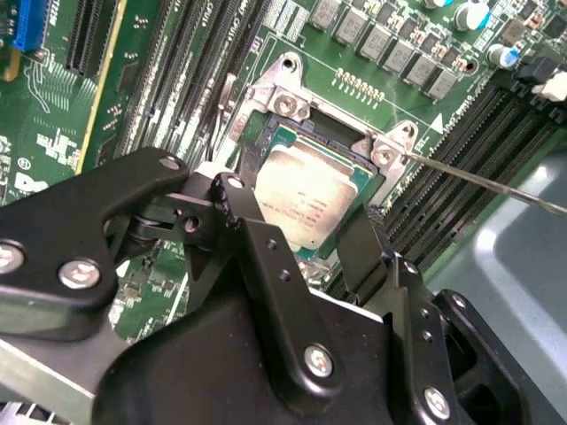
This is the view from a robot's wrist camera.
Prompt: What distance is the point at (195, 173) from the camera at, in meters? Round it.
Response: Approx. 0.12 meters.

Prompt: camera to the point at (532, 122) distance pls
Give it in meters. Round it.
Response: Approx. 0.14 meters.

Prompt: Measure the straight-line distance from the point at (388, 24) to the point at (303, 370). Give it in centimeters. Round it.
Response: Approx. 12 centimeters.

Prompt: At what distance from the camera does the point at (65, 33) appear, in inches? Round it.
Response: Approx. 5 inches.

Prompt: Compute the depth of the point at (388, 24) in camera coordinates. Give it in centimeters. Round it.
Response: Approx. 12 centimeters.

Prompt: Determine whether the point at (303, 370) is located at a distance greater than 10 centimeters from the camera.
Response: No.

